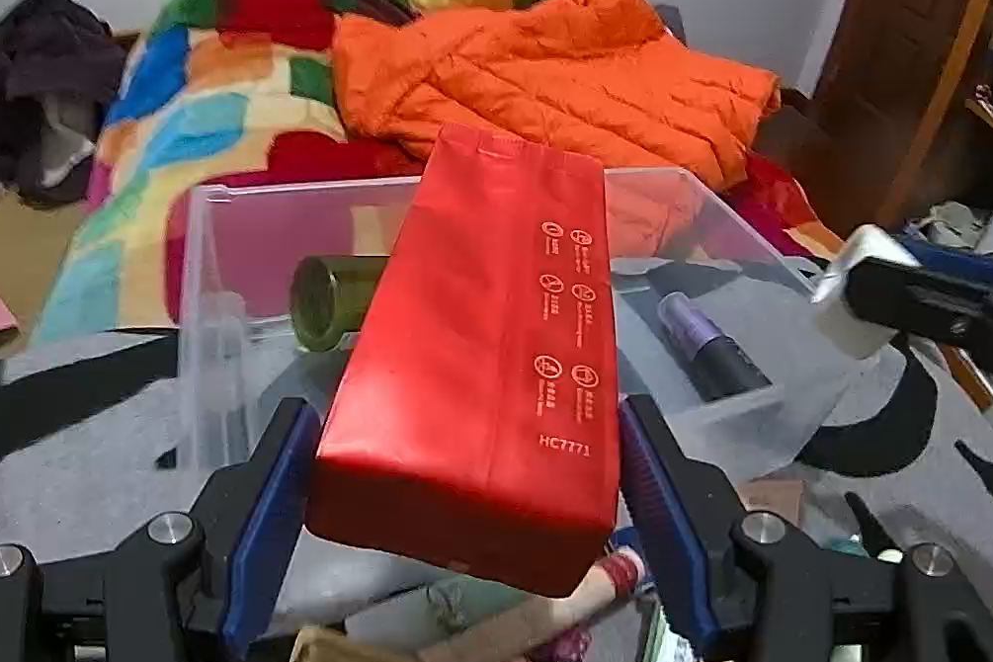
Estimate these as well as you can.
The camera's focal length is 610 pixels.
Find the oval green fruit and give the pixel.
Not found.
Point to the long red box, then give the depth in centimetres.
(478, 349), 11.6cm
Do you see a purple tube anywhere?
Yes.
